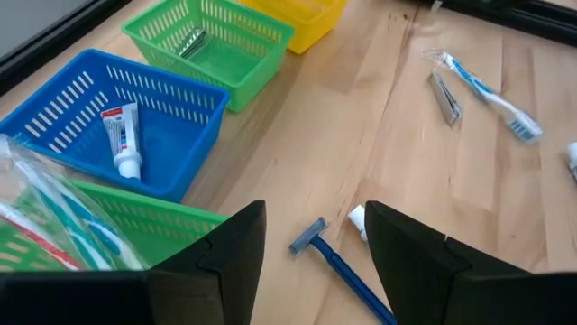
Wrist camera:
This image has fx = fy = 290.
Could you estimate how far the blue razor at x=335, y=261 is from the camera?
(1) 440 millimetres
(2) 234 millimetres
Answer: 2
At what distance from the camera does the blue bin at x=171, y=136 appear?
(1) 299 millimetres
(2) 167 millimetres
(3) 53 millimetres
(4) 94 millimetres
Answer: 1
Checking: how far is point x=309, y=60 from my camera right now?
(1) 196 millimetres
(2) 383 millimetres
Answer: 2
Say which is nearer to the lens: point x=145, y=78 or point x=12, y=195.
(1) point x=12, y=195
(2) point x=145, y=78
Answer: 1
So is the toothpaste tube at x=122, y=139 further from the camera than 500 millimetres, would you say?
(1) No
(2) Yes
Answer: 1
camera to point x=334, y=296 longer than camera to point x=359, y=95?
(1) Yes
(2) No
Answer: 2
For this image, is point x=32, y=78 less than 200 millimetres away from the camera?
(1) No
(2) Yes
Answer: 1
